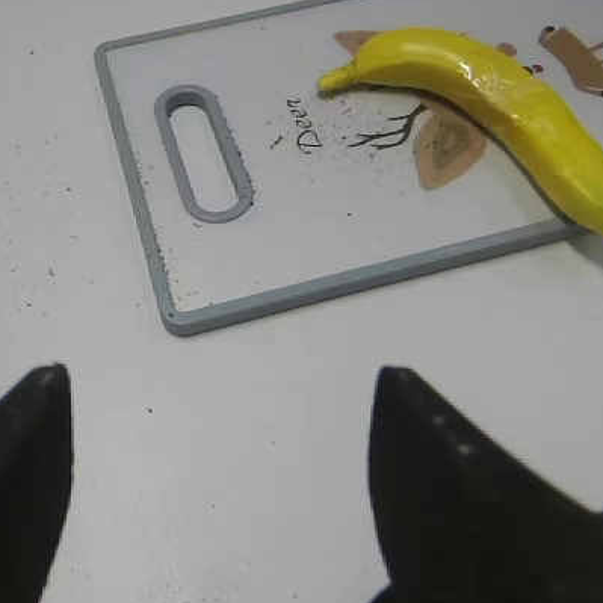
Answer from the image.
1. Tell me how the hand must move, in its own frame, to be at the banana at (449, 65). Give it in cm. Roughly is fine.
right by 13 centimeters, up by 1 centimeter, forward by 33 centimeters
